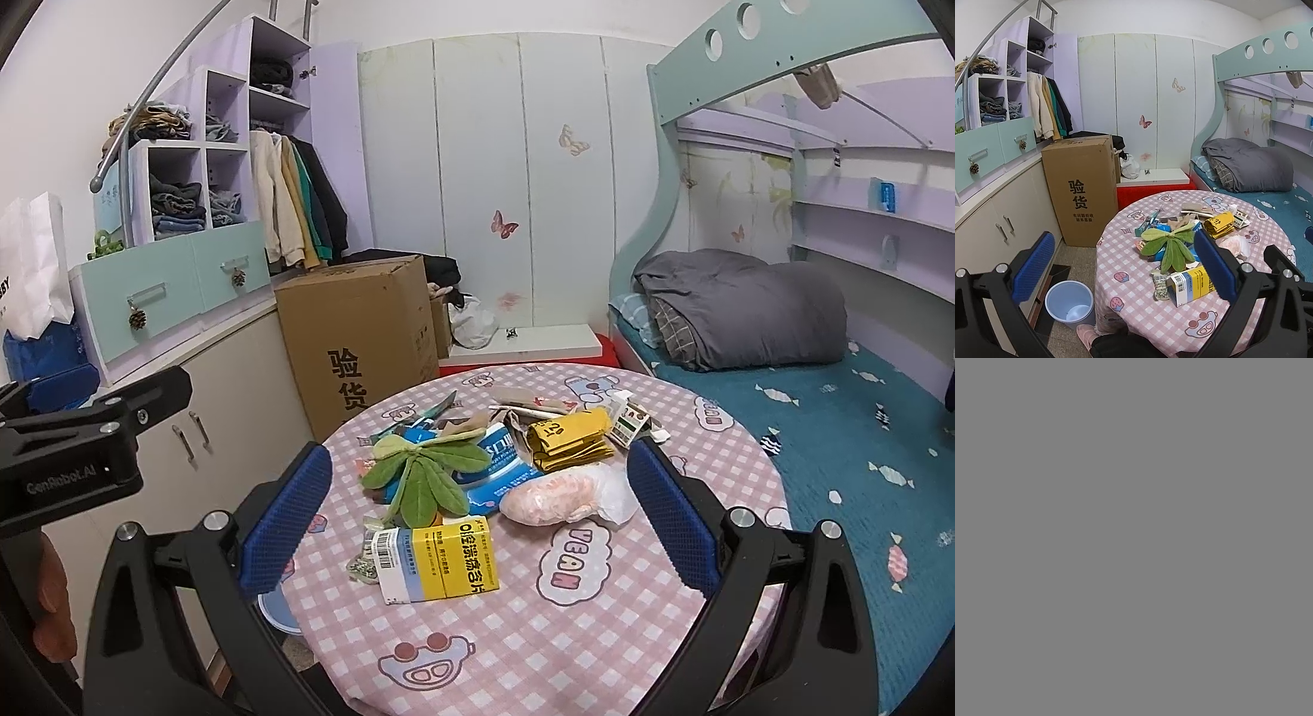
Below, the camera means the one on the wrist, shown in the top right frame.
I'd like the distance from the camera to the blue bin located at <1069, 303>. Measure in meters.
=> about 0.738 m
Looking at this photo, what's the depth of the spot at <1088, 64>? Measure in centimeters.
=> about 135.5 cm
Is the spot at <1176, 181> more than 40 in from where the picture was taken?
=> yes
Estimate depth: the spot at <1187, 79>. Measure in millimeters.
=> about 1447 mm
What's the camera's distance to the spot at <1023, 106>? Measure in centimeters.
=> about 95.2 cm
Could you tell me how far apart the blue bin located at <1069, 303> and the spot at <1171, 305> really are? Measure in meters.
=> about 0.825 m
